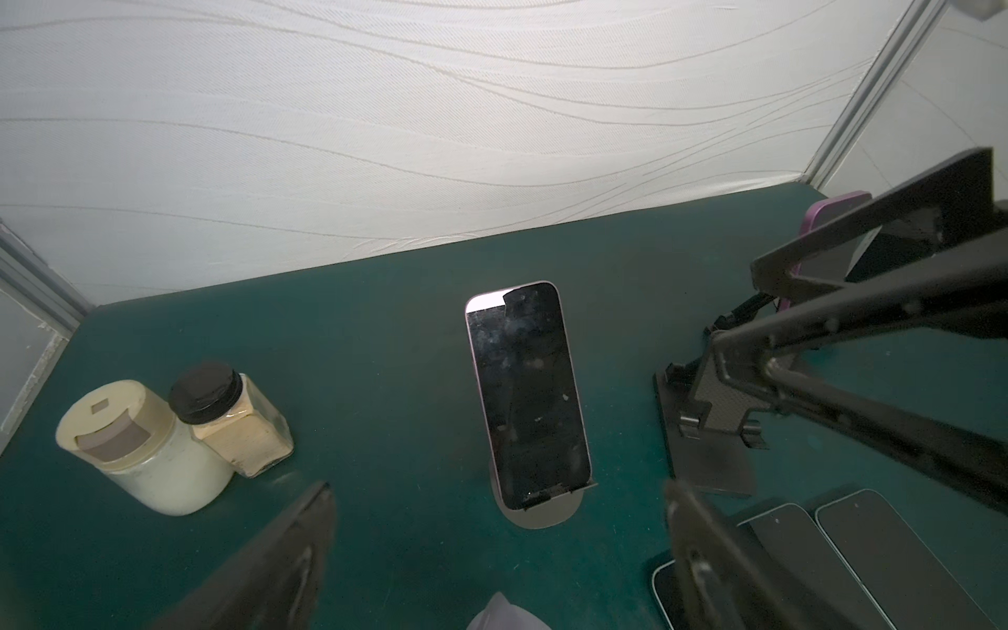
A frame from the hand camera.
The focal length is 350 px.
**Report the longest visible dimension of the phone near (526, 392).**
Roughly 19.3 cm.

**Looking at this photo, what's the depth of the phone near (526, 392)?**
About 25.2 cm from the camera.

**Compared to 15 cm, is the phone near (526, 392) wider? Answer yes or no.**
no

